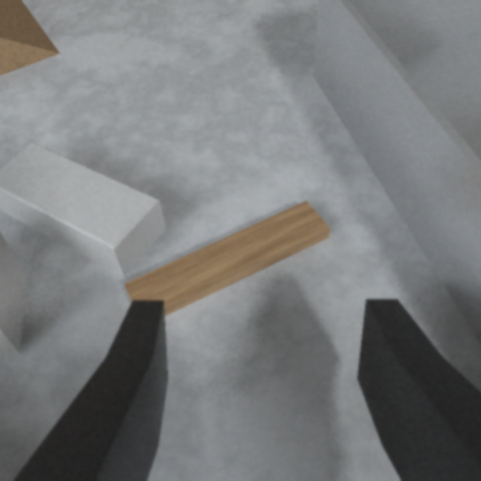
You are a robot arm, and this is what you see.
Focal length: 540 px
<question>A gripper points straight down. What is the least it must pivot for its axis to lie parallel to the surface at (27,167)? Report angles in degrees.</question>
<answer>90</answer>
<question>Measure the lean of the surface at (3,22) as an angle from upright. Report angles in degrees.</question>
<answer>54</answer>
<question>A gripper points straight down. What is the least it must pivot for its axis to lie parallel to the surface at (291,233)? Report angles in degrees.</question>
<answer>90</answer>
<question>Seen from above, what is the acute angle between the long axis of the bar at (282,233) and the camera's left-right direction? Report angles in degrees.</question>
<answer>29</answer>
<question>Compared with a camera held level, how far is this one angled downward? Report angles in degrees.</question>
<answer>52</answer>
